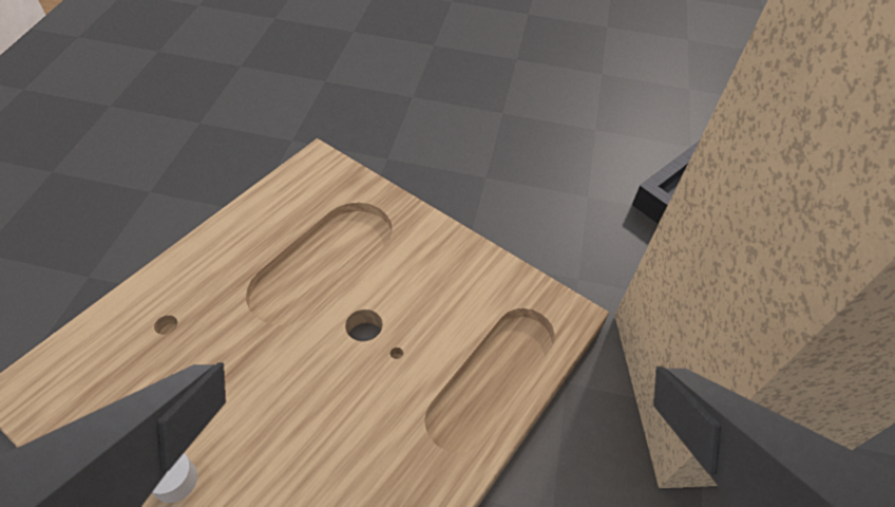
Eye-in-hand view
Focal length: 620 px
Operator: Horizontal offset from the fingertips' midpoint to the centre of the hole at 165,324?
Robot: 12 cm
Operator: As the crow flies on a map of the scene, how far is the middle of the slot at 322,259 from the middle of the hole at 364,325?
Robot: 4 cm
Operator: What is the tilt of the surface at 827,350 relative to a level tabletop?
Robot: 90 degrees
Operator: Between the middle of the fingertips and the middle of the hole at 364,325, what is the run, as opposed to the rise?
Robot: 7 cm
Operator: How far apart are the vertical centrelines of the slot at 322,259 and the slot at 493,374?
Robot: 9 cm
